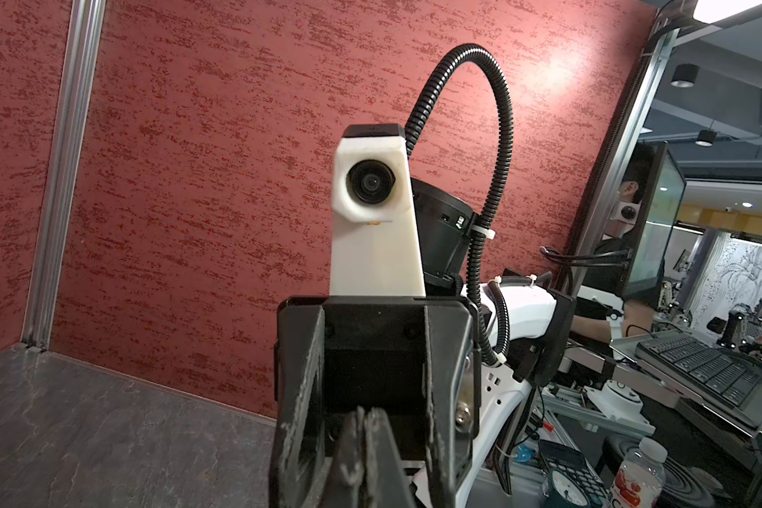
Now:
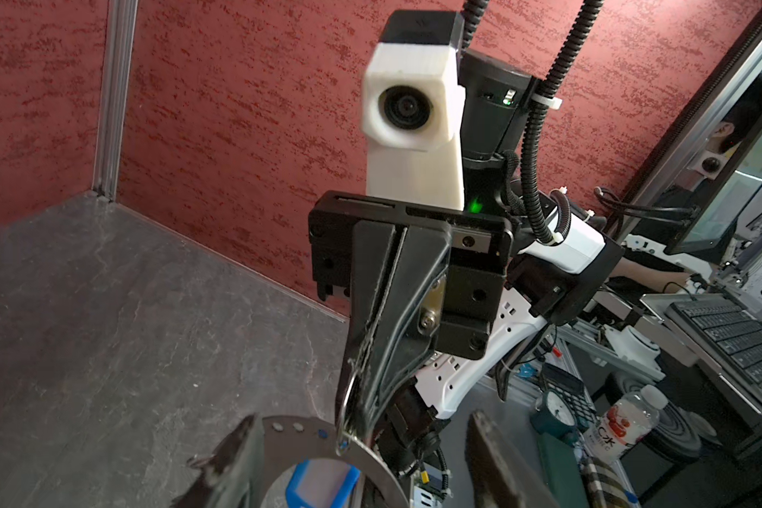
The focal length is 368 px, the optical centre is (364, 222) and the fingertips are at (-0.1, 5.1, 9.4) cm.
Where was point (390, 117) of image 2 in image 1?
[357, 194]
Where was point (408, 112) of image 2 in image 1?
[372, 187]
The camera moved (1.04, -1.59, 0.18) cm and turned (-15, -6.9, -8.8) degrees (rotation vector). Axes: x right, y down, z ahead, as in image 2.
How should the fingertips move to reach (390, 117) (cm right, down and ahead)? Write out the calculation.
Same point in image 1: (357, 194)
Lens distortion: small, but non-square pixels can throw off triangulation
Depth by eye ≈ 14.0 cm
Right of the camera ≈ 1.0 cm
Down from the camera ≈ -3.7 cm
Offset = (right, down, depth) - fingertips = (1.0, -3.7, 14.0) - (-0.1, 5.1, 9.4) = (1.1, -8.8, 4.6) cm
Would the fingertips close on that exact spot? no
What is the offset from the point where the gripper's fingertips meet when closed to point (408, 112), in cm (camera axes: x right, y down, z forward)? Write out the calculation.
Same point in image 1: (372, 187)
Lens distortion: small, but non-square pixels can throw off triangulation
Depth by eye ≈ 13.8 cm
Right of the camera ≈ 1.6 cm
Down from the camera ≈ -3.9 cm
Offset = (right, down, depth) - fingertips = (1.6, -3.9, 13.8) - (-0.1, 5.1, 9.4) = (1.7, -9.0, 4.4) cm
Would the fingertips close on that exact spot? no
